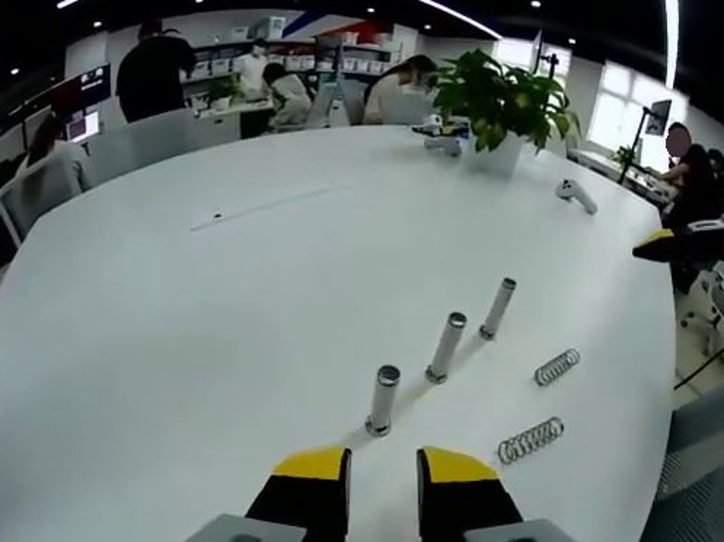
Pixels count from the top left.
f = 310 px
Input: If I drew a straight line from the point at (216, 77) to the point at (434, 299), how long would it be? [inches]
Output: Approximately 217.6 in
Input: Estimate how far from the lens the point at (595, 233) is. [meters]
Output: Approximately 0.495 m
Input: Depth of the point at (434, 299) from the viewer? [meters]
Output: Approximately 0.285 m
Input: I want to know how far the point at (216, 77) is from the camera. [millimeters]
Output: Approximately 3953 mm
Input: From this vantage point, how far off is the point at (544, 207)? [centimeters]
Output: Approximately 56.1 cm
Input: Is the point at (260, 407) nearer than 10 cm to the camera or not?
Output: No
